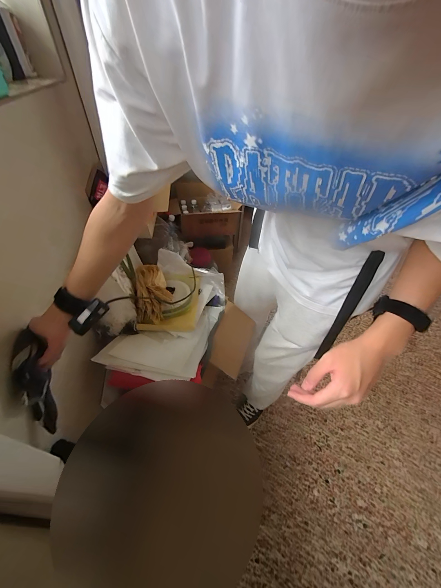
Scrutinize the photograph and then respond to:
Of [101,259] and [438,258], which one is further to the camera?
[101,259]

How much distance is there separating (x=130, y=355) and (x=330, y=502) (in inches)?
39.43

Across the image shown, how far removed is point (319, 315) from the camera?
1.681 feet

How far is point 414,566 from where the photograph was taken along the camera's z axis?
83.9 cm

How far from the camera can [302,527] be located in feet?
2.903

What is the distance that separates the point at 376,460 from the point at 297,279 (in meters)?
1.098

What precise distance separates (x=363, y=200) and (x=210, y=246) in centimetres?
131.6

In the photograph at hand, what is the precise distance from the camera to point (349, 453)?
105.6 cm

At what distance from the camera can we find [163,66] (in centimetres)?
20.6

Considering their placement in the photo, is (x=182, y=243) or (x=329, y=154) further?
(x=182, y=243)

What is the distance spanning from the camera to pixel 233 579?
2.625 feet

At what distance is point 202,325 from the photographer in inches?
37.13

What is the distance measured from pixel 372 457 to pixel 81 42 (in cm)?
208.6

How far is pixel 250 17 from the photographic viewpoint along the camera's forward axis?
159 millimetres

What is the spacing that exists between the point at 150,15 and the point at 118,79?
2.46 inches

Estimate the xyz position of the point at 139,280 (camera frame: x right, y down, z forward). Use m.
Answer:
(-0.317, -0.053, 0.903)

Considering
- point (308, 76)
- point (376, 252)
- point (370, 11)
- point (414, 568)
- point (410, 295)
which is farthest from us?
point (414, 568)

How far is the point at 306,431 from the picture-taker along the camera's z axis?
1.113 meters

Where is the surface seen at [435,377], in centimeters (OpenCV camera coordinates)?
(124.9, 48.8, 134.9)

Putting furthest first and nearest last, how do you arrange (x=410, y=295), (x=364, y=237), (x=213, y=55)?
(x=410, y=295), (x=364, y=237), (x=213, y=55)

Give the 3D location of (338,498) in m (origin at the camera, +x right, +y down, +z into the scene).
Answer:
(0.483, 0.838, 0.951)

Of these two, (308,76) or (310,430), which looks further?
(310,430)

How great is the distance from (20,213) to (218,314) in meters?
0.731
